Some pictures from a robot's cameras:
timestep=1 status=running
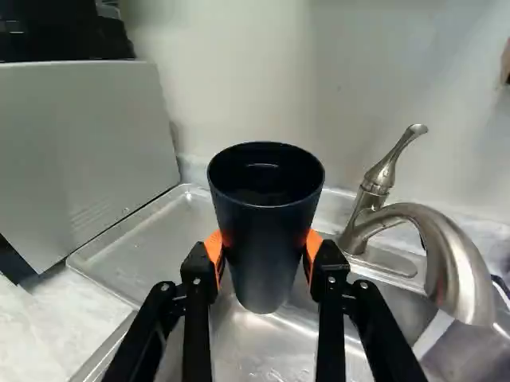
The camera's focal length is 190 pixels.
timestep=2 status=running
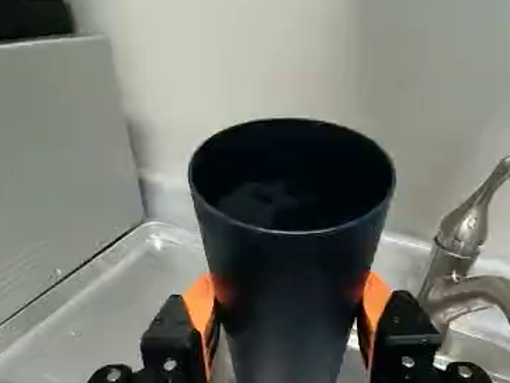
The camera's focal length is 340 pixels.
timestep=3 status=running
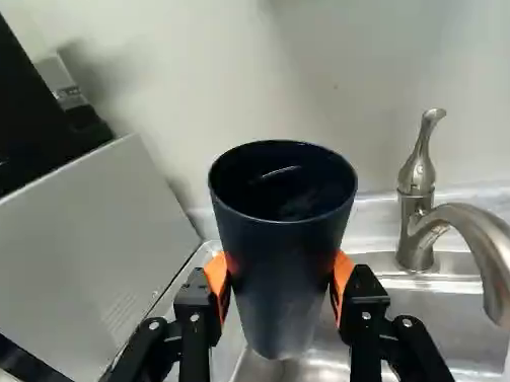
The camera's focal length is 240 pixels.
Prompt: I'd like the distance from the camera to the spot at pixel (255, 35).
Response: I'd estimate 40.9 cm.

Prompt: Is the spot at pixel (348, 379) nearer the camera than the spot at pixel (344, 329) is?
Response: Nope.

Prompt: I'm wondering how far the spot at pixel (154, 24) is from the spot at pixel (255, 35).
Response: Roughly 18.3 cm in a straight line.

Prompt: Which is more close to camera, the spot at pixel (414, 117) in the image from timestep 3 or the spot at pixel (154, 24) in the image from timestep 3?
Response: The spot at pixel (414, 117) in the image from timestep 3.

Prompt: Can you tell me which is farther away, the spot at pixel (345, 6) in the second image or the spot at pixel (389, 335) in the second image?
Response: the spot at pixel (345, 6) in the second image

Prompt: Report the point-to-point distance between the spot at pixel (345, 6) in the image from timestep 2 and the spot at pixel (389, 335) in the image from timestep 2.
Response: Approximately 39.8 cm.

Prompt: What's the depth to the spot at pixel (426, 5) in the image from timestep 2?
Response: 36.7 cm.

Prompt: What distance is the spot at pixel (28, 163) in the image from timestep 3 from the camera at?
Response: It's roughly 37.8 cm from the lens.

